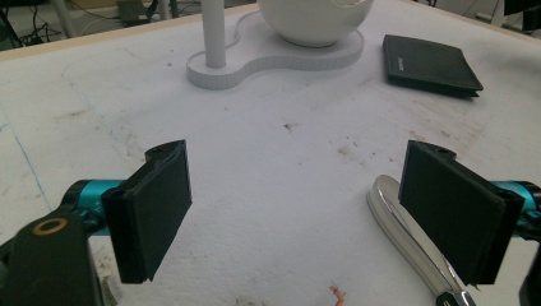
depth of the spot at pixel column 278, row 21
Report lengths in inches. 12
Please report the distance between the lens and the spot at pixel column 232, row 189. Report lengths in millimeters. 188
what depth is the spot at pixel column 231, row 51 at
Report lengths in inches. 12
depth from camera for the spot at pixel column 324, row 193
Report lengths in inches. 8
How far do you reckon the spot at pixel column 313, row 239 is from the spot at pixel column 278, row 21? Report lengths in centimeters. 24
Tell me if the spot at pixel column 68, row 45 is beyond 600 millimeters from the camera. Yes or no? no
